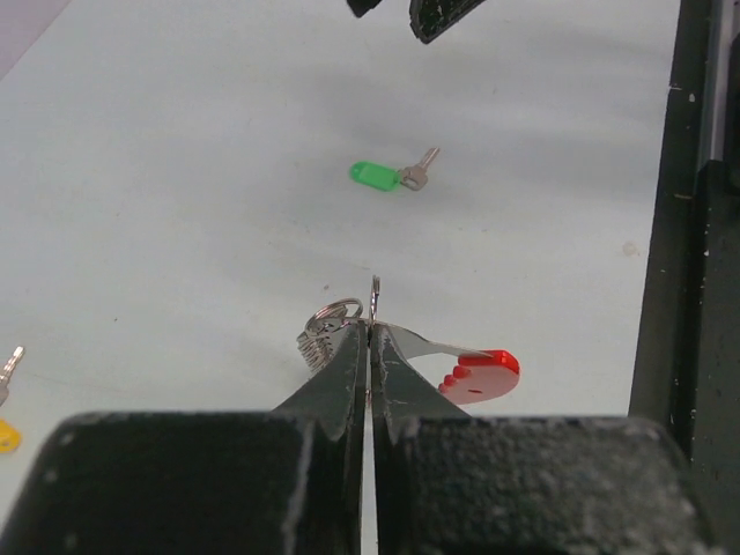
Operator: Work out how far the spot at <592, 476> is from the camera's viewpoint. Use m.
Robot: It's 0.03 metres away.
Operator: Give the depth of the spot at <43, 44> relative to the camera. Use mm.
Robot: 527 millimetres.
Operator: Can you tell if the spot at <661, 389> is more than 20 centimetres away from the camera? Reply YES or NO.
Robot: YES
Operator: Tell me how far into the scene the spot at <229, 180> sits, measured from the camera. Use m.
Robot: Roughly 0.43 metres.
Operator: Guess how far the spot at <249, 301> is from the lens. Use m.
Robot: That's 0.38 metres.
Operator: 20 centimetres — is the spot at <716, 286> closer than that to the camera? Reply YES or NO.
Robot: NO
